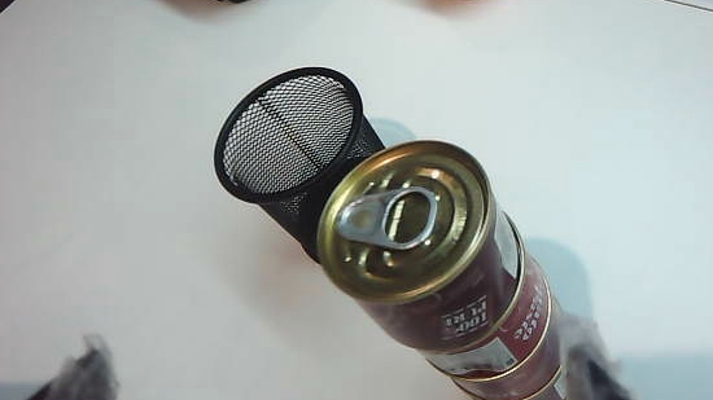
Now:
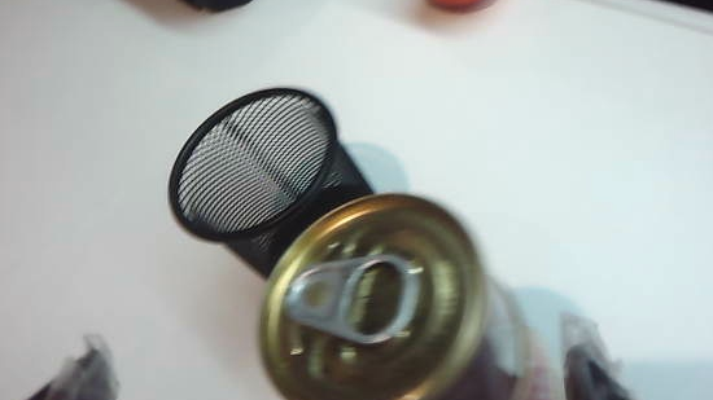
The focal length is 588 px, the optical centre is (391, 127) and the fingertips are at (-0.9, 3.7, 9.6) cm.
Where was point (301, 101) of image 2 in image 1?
[328, 79]
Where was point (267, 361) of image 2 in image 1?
[325, 267]
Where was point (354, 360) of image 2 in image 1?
[391, 262]
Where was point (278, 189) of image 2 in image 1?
[306, 160]
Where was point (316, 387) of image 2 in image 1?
[363, 282]
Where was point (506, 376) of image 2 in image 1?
[509, 275]
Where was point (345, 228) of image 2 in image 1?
[382, 169]
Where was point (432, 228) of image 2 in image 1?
[450, 165]
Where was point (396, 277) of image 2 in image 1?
[423, 202]
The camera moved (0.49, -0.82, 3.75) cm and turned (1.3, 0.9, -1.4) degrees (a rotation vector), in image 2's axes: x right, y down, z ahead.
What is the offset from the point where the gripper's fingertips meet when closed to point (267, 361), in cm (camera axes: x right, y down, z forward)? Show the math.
In image 1: (325, 267)
Lens distortion: small
Without the rotation = (325, 267) rotated by (-1.3, -0.9, 1.4) degrees = (312, 280)
Parallax in y = 280 - 361 = -81 px
Pixels from centre = 280 - 127 = 153 px
Depth = (focal length * move down - pixels from centre * move ahead) / parallax = (588 * (-0.82) - 153 * 3.75) / (-81) = (-482.16 - 573.75) / (-81) = -1055.91 / (-81) = 13.0 cm
Right of the camera = (x - centre x) * depth / focal length = (267 - 391) * 13.0 / 588 = -2.7 cm
Down from the camera = (y - centre y) * depth / focal length = (361 - 127) * 13.0 / 588 = 5.2 cm
From the fingertips = (right, down, depth) - fingertips = (-2.7, 5.2, 13.0) - (-0.9, 3.7, 9.6) = (-1.8, 1.5, 3.4) cm
If I closed now, would that point be between the fingertips? no
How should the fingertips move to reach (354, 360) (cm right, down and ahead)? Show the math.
In image 1: (391, 262)
Lens distortion: small
Without the rotation = (391, 262) rotated by (-1.3, -0.9, 1.4) degrees = (378, 276)
Parallax in y = 276 - 360 = -84 px
Pixels from centre = 276 - 127 = 149 px
Depth = (focal length * move down - pixels from centre * move ahead) / parallax = (588 * (-0.82) - 149 * 3.75) / (-84) = (-482.16 - 558.75) / (-84) = -1040.91 / (-84) = 12.4 cm
Right of the camera = (x - centre x) * depth / focal length = (354 - 391) * 12.4 / 588 = -0.8 cm
Down from the camera = (y - centre y) * depth / focal length = (360 - 127) * 12.4 / 588 = 4.9 cm
From the fingertips = (right, down, depth) - fingertips = (-0.8, 4.9, 12.4) - (-0.9, 3.7, 9.6) = (0.1, 1.2, 2.8) cm
If I closed now, would that point be between the fingertips? no
